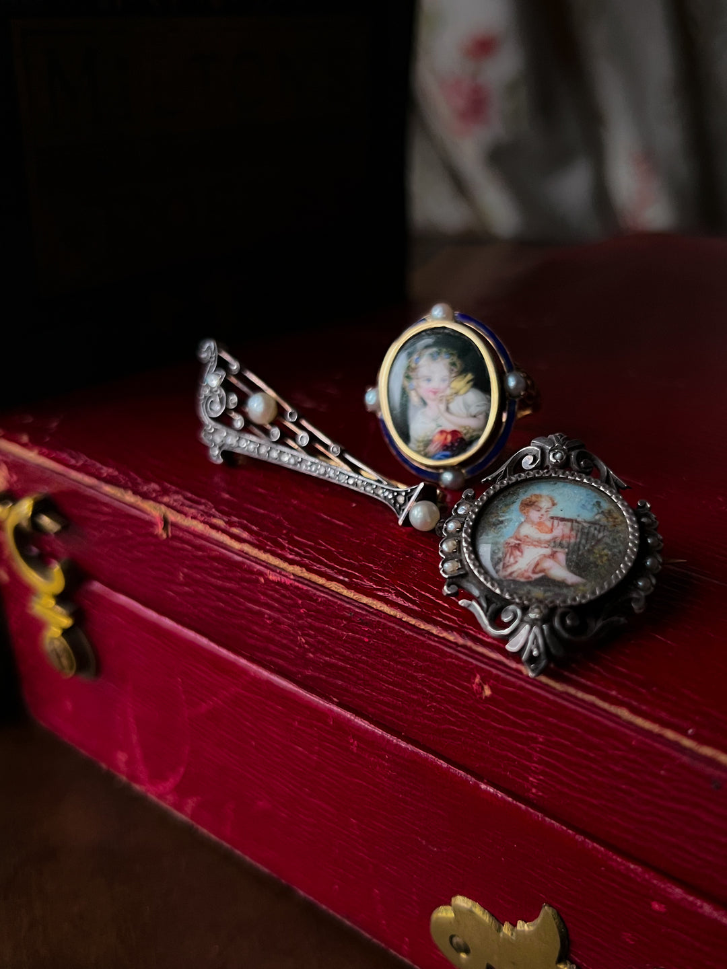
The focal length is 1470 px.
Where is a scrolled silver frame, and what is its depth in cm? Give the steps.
Pixel: (544, 614)
Edge pixels: (517, 653), (590, 453)
Apparent span = sqrt((590 - 517)**2 + (653 - 453)**2) = 213 px
True span ~ 2.5 cm
Distance = focal length * true span / apparent span = 1470 * 2.5 / 213 = 17.3 cm
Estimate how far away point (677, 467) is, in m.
0.216
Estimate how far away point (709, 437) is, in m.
0.227
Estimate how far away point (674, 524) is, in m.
0.197
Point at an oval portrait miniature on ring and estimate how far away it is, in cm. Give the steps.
Pixel: (449, 396)
Edge pixels: (443, 484), (451, 307)
Apparent span = sqrt((451 - 443)**2 + (484 - 307)**2) = 177 px
True span ~ 2.4 cm
Distance = focal length * true span / apparent span = 1470 * 2.4 / 177 = 19.9 cm
